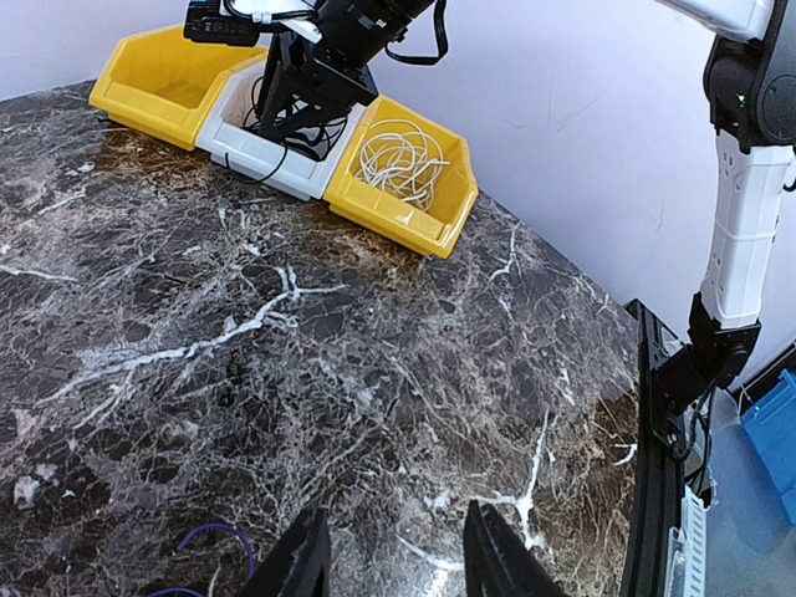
Direction to move the gripper sideways, away from the white bin at (302, 177): right.
To come in line with the gripper, the yellow bin at (429, 233) has to travel across the image to the left.
